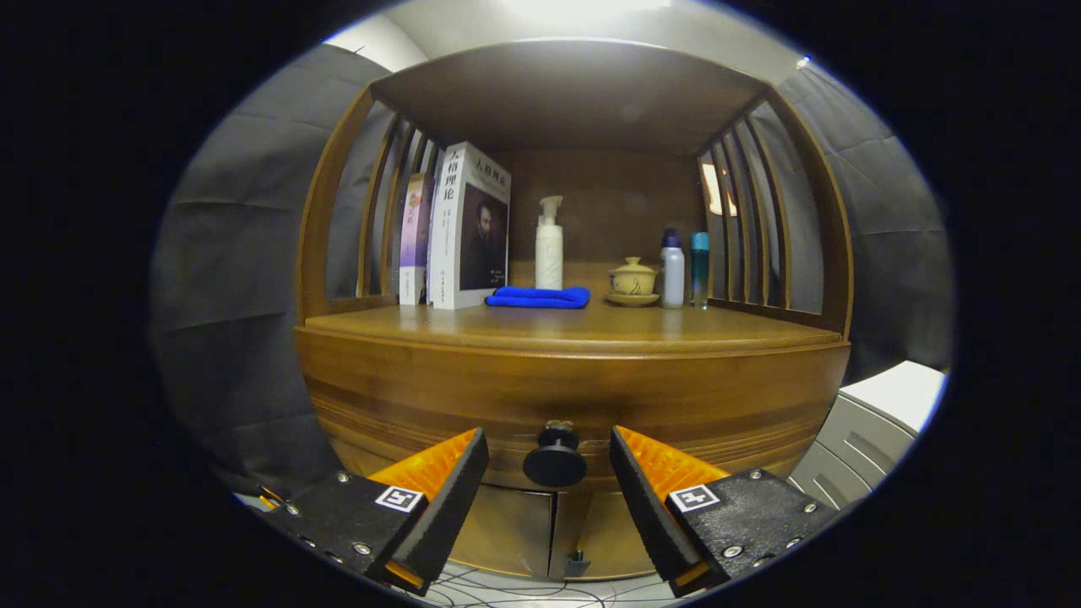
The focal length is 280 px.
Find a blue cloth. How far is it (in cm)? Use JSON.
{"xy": [512, 296], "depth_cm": 39.0}
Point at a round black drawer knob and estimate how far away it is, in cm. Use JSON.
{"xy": [553, 467], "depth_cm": 13.0}
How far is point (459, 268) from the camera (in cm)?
34.1
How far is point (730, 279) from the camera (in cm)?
38.8
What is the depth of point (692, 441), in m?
0.165
